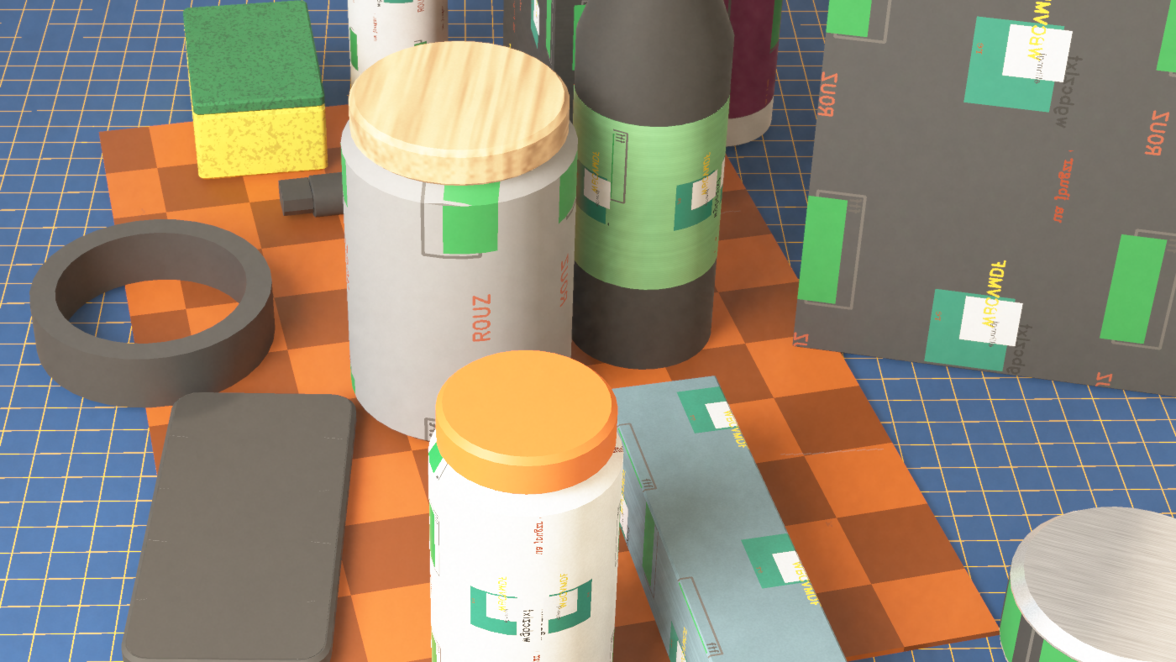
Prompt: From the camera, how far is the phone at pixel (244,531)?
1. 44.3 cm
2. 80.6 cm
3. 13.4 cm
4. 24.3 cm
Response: 2.

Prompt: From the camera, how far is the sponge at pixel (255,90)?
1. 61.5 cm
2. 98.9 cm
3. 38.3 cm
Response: 2.

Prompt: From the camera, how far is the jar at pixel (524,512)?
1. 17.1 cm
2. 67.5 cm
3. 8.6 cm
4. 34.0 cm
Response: 2.

